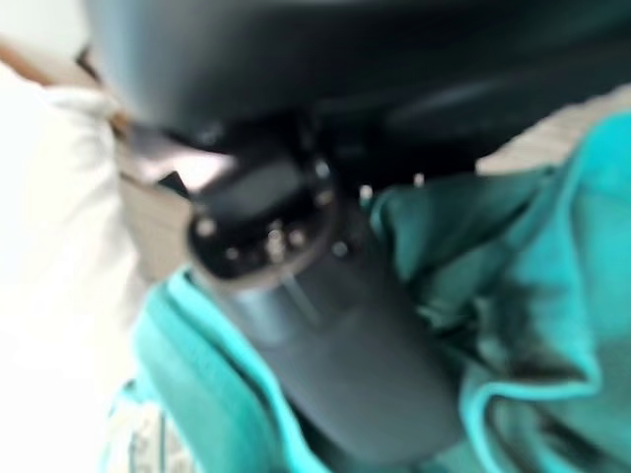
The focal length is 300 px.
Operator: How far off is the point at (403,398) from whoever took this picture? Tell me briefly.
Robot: Looks like 81 mm.
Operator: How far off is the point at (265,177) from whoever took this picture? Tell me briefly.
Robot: Looks like 67 mm.
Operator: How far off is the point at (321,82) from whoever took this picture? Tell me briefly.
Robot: Looks like 50 mm.
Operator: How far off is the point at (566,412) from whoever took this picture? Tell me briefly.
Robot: Looks like 75 mm.
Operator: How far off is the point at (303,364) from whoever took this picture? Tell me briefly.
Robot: Looks like 71 mm.
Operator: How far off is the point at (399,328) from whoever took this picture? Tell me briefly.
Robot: Looks like 74 mm.
